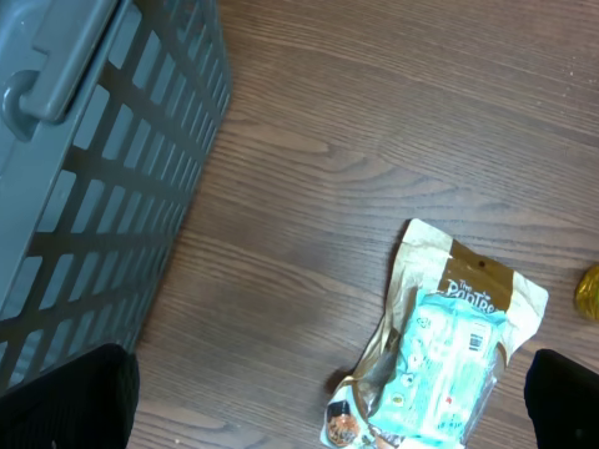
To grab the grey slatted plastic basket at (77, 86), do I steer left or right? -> I'm going with left.
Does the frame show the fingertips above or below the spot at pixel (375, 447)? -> In the frame, the fingertips are above the spot at pixel (375, 447).
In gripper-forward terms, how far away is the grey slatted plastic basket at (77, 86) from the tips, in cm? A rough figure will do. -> 8 centimetres ahead.
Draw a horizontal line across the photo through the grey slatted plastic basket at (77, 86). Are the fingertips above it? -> No.
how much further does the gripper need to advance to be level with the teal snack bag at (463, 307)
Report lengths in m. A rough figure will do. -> 0.21 metres.
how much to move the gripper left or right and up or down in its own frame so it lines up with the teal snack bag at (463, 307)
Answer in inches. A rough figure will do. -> The gripper should go 5 inches right and 6 inches down.
